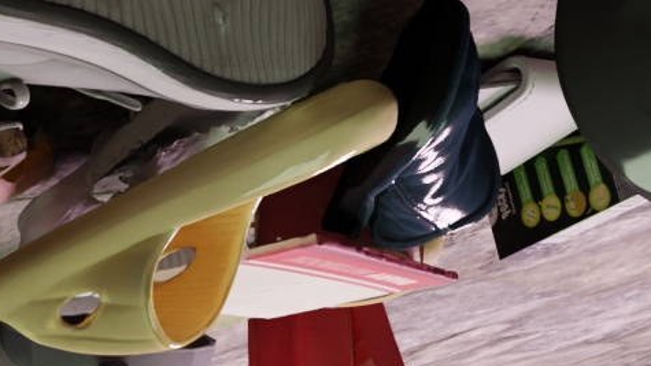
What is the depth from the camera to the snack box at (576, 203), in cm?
87.6
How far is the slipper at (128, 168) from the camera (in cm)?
71.3
